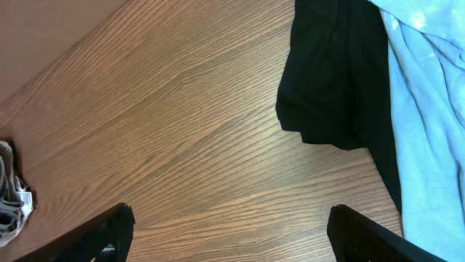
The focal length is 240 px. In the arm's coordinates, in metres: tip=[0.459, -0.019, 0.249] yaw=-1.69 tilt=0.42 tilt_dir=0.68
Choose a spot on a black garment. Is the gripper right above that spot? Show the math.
Black garment: at (333, 104)
Spot straight below the gripper: (286, 132)
Gap right in the picture ≈ 0.058 m
Gap up in the picture ≈ 0.040 m
Picture right, in the arm's axes = (cos(yaw), sin(yaw)) = (cos(-1.69), sin(-1.69)) = (-0.119, -0.993)
Picture up, in the arm's axes = (-sin(yaw), cos(yaw)) = (0.993, -0.119)
Move = gap right · picture right + gap up · picture up = 0.058 · (-0.119, -0.993) + 0.040 · (0.993, -0.119) = (0.033, -0.062) m
Goal = tip + move = (0.459, -0.019) + (0.033, -0.062) = (0.492, -0.081) m
Length of the move = √(0.033² + (-0.062)²) = 0.070 m
Lined up (within 0.02 m)? 0.070 ≥ 0.02, so no
